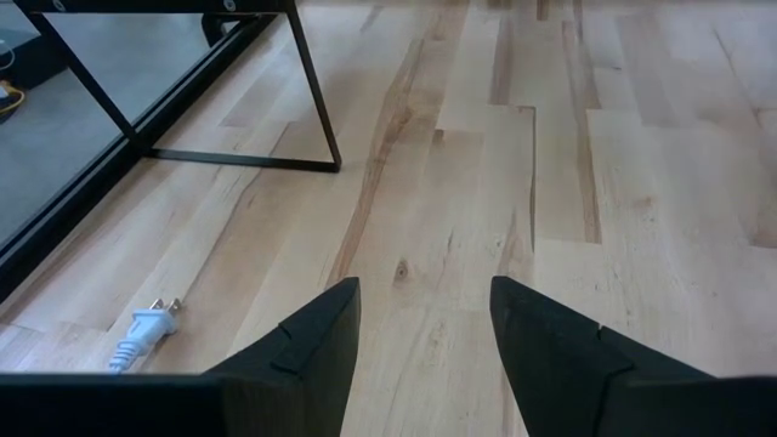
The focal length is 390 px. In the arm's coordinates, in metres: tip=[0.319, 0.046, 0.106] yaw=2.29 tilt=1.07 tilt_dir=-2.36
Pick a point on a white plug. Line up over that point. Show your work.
White plug: at (154, 323)
Spot straight below the gripper: (437, 415)
Error right in the image ≈ -0.165 m
Error up in the image ≈ 0.050 m
Image right, in the arm's axes = (cos(yaw), sin(yaw)) = (cos(2.29), sin(2.29)) = (-0.659, 0.752)
Image up, in the arm's axes = (-sin(yaw), cos(yaw)) = (-0.752, -0.659)
Move = error right × image right + error up × image up = -0.165 × (-0.659, 0.752) + 0.050 × (-0.752, -0.659) = (0.071, -0.157) m
Target = tip + move = (0.319, 0.046) + (0.071, -0.157) = (0.390, -0.111) m
Length of the move = √(0.071² + (-0.157)²) = 0.172 m
Lined up already (within 0.02 m)? 0.172 ≥ 0.02, so no
